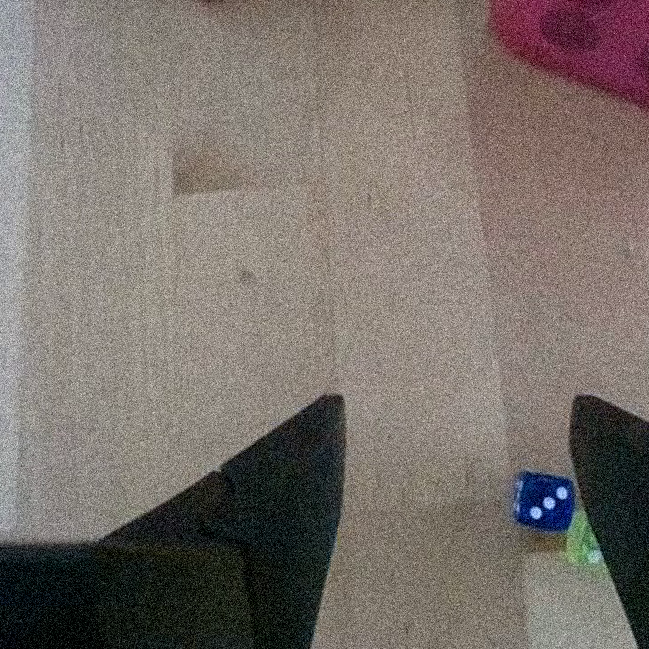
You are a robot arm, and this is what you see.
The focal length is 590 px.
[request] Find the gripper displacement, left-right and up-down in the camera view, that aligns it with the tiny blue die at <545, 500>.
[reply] right 24 mm; down 40 mm
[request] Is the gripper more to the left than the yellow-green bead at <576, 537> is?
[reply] yes
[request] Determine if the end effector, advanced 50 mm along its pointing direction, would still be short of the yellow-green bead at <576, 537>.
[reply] no
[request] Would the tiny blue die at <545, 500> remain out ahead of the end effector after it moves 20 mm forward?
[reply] yes
